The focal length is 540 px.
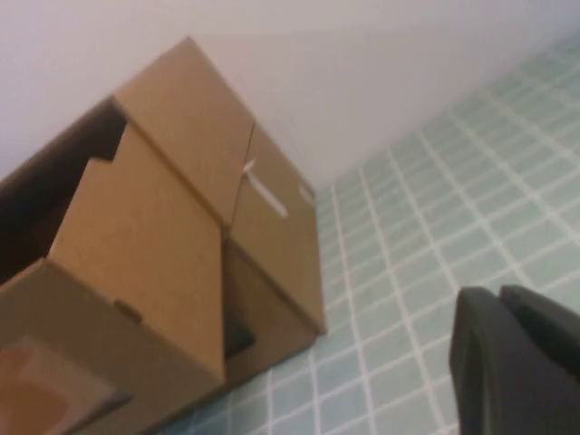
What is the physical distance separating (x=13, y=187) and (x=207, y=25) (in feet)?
1.06

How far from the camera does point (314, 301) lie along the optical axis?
21.27 inches

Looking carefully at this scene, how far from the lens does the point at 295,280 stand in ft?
1.74

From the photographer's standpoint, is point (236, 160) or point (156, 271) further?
point (236, 160)

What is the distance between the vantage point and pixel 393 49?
2.399 feet

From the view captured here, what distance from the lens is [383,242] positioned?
586mm

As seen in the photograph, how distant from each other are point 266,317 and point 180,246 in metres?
0.15

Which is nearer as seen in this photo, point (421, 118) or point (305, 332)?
point (305, 332)

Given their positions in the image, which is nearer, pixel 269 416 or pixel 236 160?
pixel 269 416

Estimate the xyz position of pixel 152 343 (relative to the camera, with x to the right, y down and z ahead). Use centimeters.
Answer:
(-7.0, 6.2, 29.7)

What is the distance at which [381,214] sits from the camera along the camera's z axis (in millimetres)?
643

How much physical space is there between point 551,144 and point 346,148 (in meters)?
0.31

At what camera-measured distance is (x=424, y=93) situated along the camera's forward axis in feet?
2.50

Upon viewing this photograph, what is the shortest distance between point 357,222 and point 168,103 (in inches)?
10.61

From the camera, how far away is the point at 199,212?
0.44 meters

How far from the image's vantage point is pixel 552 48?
713 millimetres

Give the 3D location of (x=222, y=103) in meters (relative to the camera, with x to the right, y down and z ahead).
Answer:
(-0.073, -0.155, 0.671)

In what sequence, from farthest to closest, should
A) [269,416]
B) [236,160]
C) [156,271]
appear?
[236,160] > [269,416] > [156,271]

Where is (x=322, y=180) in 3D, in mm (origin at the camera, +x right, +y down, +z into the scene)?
(61, -74, 828)

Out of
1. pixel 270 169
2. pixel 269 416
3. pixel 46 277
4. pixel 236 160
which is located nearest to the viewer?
pixel 46 277

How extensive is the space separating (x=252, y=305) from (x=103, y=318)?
22.2cm

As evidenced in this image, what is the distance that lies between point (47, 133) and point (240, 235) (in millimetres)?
459

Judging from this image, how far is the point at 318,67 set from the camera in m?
0.74
